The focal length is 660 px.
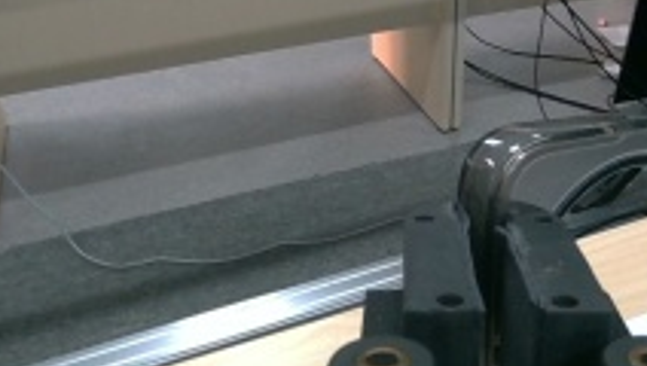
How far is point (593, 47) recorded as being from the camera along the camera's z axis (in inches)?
81.45

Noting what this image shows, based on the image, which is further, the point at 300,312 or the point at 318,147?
the point at 318,147

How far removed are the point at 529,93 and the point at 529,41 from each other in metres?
0.39

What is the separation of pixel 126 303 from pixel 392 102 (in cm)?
97.4

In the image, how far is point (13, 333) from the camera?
1387 millimetres

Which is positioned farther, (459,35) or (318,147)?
(318,147)

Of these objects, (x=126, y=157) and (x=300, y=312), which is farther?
(x=126, y=157)

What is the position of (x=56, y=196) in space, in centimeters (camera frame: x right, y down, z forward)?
(-65.3, 3.7, 175.9)

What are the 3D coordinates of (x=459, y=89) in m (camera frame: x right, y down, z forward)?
(0.370, -0.252, 1.771)

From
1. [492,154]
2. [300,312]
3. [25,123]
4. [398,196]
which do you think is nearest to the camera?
[492,154]

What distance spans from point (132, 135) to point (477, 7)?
1019 millimetres

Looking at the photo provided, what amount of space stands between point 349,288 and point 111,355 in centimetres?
46.6

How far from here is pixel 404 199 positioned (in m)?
1.61

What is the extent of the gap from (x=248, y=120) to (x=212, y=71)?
1.209 feet

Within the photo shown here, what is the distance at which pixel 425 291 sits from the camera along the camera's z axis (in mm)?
83

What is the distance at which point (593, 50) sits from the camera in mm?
2118

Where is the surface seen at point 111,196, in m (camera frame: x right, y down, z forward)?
(-0.516, 0.036, 1.738)

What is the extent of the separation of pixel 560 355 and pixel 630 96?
5.429ft

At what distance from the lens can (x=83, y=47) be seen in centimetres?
147.3

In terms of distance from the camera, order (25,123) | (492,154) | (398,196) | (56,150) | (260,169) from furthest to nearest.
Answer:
(25,123) > (56,150) > (260,169) > (398,196) > (492,154)

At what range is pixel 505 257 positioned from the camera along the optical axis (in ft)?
0.31

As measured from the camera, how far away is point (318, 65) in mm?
2237

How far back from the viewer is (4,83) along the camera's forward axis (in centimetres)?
147.0
